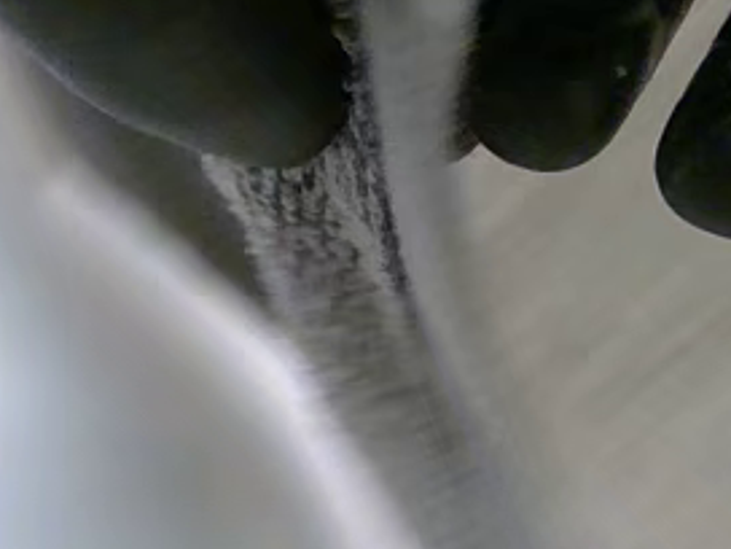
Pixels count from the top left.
Where along the depth axis is the surface at (571,407), counting from the camera? Answer in a sentence.
=> That's 59 centimeters.
The surface at (546,257) is how far from the camera? Answer in a sentence.
=> It's 60 centimeters away.
Is the gap between the camera and the surface at (581,426) smaller than 100 centimeters? Answer yes or no.
=> yes
